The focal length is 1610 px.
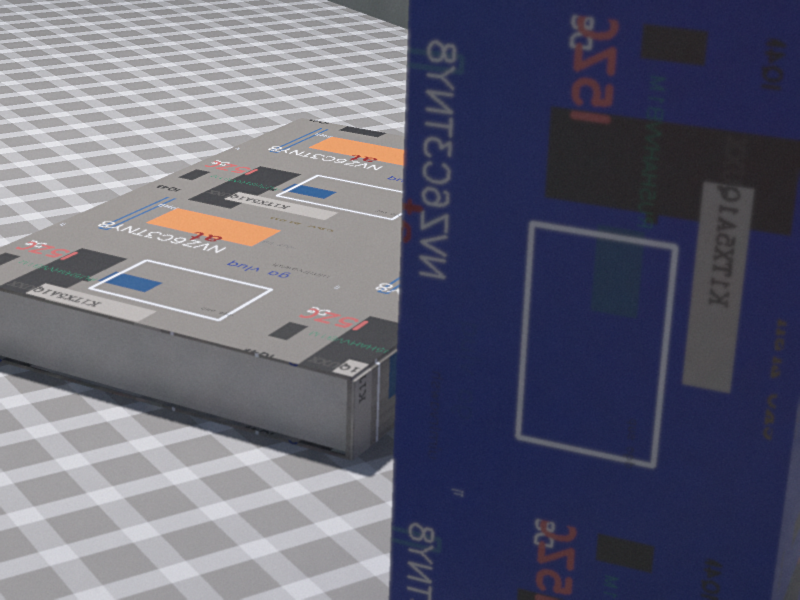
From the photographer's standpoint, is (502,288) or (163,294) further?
(163,294)

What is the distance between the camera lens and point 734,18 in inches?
9.54

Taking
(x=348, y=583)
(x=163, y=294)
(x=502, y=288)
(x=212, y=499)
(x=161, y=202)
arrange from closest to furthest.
(x=502, y=288) → (x=348, y=583) → (x=212, y=499) → (x=163, y=294) → (x=161, y=202)

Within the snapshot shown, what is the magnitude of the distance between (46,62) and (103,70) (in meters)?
0.032

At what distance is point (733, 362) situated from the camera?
0.261 metres

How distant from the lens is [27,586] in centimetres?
35.1

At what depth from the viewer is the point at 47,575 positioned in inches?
13.97

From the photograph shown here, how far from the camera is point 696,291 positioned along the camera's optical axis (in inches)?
10.21

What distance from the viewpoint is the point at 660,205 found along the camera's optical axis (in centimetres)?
25.7

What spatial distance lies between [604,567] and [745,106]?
8.7 cm

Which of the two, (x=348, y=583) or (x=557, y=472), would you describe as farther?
(x=348, y=583)

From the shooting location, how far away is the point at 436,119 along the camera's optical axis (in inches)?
10.52

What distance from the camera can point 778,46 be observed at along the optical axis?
241 millimetres

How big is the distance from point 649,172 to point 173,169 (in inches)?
15.63

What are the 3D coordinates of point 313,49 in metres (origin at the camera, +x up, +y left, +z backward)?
(0.128, 0.044, -0.825)

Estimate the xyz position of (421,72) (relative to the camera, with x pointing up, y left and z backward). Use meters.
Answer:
(0.037, -0.004, -0.265)

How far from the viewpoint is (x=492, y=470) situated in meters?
0.286

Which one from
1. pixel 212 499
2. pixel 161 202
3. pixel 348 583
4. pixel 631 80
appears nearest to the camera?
pixel 631 80

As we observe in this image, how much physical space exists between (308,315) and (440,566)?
150 millimetres

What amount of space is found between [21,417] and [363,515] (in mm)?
103

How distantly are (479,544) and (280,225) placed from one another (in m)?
0.228

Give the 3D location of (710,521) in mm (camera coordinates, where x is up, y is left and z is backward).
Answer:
(-37, -52, -272)

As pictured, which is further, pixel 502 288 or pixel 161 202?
pixel 161 202
